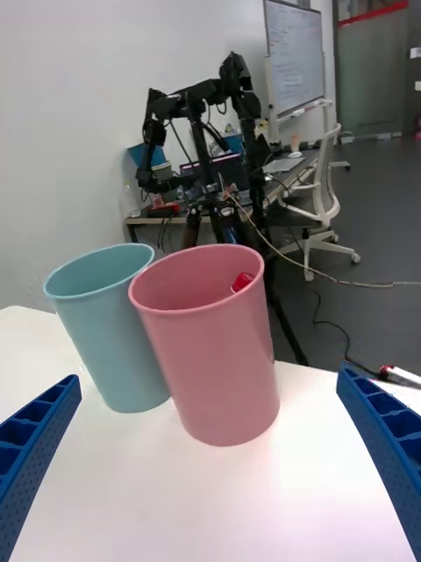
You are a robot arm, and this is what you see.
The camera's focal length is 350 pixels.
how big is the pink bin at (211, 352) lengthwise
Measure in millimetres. Around 268 mm long.
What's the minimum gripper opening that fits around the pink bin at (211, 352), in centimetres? I'd say 13.8 cm.
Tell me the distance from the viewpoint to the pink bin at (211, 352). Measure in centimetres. Roughly 36.9 cm from the viewpoint.
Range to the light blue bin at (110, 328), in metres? 0.459 m, roughly.
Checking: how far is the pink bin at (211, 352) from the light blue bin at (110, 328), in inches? About 6.3 in, straight-line.
